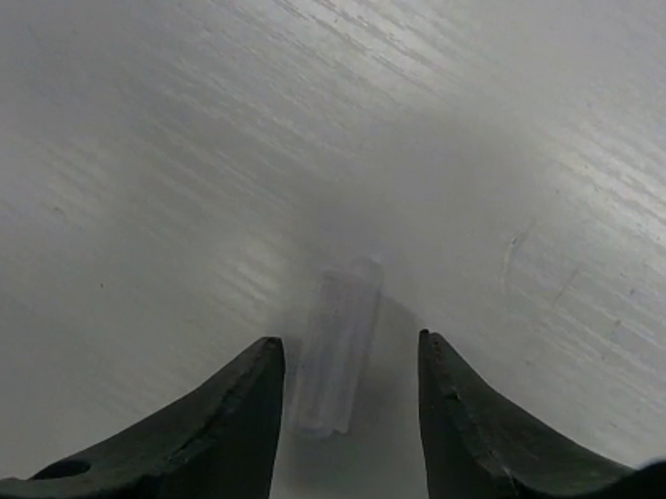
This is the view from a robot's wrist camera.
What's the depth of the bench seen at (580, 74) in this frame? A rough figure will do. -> 5 in, roughly.
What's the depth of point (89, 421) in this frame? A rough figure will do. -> 7 in, roughly.
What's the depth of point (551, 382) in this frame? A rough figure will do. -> 6 in, roughly.
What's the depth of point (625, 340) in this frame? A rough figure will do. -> 6 in, roughly.
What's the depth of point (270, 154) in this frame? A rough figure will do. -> 6 in, roughly.
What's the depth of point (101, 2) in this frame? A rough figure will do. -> 6 in, roughly.
